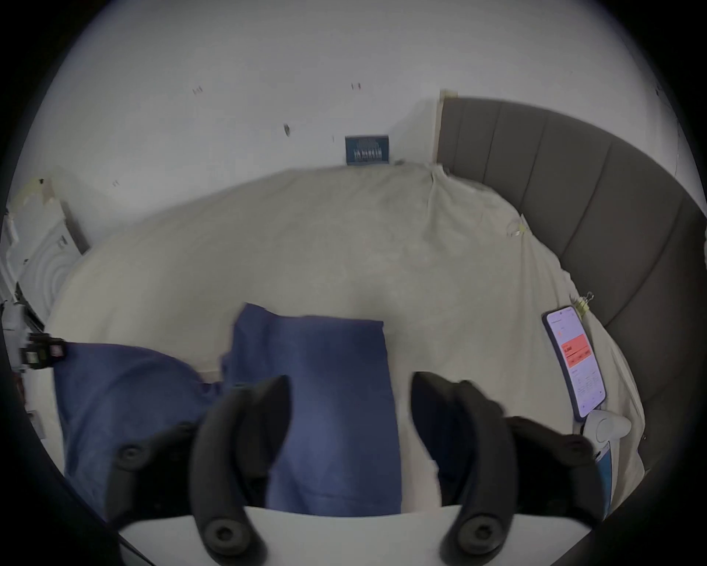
Of the point at (x=338, y=146) and the point at (x=215, y=214), which lies nearer to the camera?
Answer: point at (x=215, y=214)
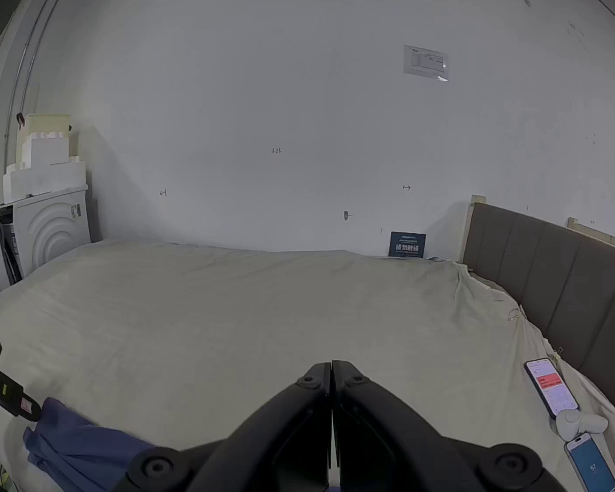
Of the point at (x=528, y=369) and the point at (x=371, y=393), which lies nearer to the camera?
Answer: point at (x=371, y=393)
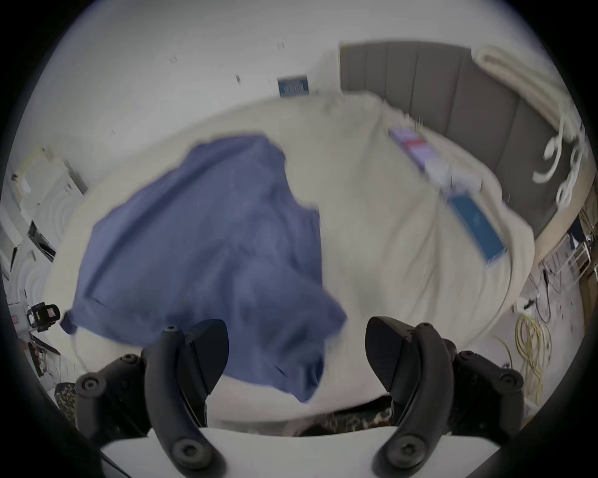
Of the point at (x=371, y=313) and the point at (x=247, y=185), which lies nearer to the camera?
Answer: point at (x=371, y=313)
